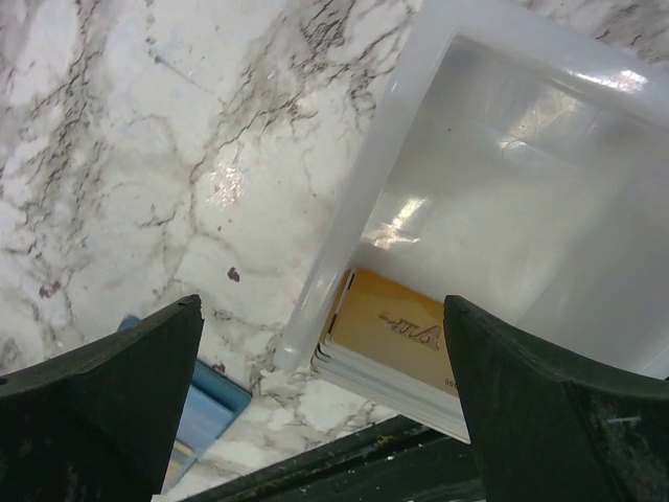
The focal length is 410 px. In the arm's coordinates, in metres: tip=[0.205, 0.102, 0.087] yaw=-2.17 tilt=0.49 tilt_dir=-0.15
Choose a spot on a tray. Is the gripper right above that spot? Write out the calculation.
Tray: pixel (387, 137)
Going straight down, the gripper lands at: (321, 307)
Error right in the picture ~ 0.022 m
Error up in the picture ~ 0.061 m
Picture right, in the arm's axes = (cos(yaw), sin(yaw)) = (cos(-2.17), sin(-2.17)) = (-0.564, -0.826)
Picture up, in the arm's axes = (-sin(yaw), cos(yaw)) = (0.826, -0.564)
Move = error right * picture right + error up * picture up = 0.022 * (-0.564, -0.826) + 0.061 * (0.826, -0.564) = (0.038, -0.053) m
Goal = tip + move = (0.205, 0.102) + (0.038, -0.053) = (0.243, 0.049) m
Length of the move = sqrt(0.038**2 + (-0.053)**2) = 0.065 m
Lined up (within 0.02 m)? 0.065 >= 0.02, so no
